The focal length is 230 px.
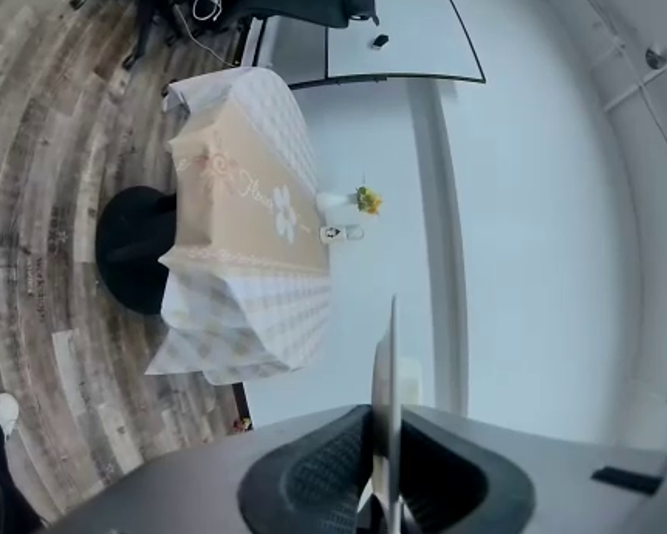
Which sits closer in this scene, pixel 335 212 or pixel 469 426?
pixel 469 426

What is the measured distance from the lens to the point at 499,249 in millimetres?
996

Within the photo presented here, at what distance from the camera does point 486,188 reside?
1.048m

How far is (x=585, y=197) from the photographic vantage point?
2.994ft

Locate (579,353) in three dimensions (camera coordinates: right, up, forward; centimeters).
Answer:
(136.7, -47.2, 81.7)

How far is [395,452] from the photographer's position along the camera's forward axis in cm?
7.7

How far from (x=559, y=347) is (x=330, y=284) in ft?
4.367

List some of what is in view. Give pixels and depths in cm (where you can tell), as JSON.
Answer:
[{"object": "table", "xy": [245, 225], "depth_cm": 44.8}, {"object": "plate", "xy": [384, 400]}]

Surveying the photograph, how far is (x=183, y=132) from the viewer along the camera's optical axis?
1.160 ft

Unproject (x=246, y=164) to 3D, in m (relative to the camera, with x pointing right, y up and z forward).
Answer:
(-0.181, 0.210, 0.464)

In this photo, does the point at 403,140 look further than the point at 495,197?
Yes

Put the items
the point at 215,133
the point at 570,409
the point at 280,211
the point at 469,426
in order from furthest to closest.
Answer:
the point at 570,409 → the point at 280,211 → the point at 215,133 → the point at 469,426

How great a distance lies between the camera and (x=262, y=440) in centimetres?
7.1

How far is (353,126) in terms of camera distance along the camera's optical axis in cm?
137.8

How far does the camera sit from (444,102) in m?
1.153

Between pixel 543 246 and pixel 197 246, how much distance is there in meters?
1.459

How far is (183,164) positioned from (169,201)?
866 mm

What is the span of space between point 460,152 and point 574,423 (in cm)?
177.8
